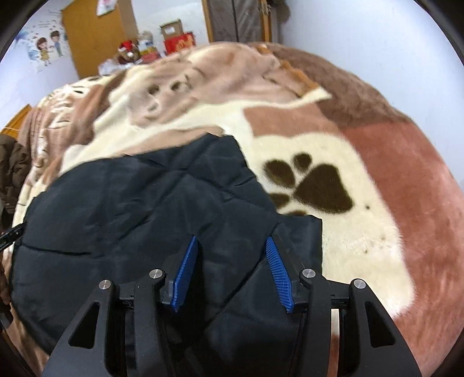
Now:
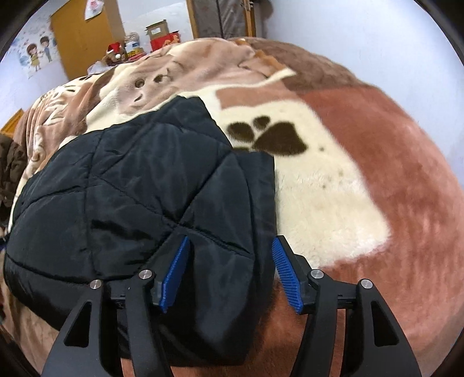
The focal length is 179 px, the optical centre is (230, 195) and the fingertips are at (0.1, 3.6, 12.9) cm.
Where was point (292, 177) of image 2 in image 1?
[337, 240]
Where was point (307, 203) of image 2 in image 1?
[348, 270]
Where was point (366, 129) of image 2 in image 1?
[408, 181]
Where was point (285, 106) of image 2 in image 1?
[326, 141]
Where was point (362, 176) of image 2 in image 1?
[401, 239]
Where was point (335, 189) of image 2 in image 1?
[376, 254]
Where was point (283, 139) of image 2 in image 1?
[327, 188]
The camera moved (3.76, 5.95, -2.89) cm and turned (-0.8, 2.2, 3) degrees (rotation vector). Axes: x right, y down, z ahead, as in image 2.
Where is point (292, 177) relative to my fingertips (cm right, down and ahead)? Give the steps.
Match in image 1: (337, 240)
Lens distortion: too large to triangulate
Depth by eye ≈ 19.0 cm
Right of the camera ≈ 6.9 cm
Down from the camera ≈ -2.1 cm
Offset = (right, down, depth) - fingertips = (6.9, -2.1, 19.0) - (0.1, 3.6, 12.9) = (6.8, -5.7, 6.1) cm
Would closing now pinch that exact spot? no
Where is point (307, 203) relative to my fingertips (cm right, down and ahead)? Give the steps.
Match in image 1: (348, 270)
Lens distortion: too large to triangulate
Depth by eye ≈ 17.0 cm
Right of the camera ≈ 7.8 cm
Down from the camera ≈ 0.8 cm
Offset = (right, down, depth) - fingertips = (7.8, 0.8, 17.0) - (0.1, 3.6, 12.9) = (7.7, -2.8, 4.1) cm
Would closing now pinch that exact spot? no
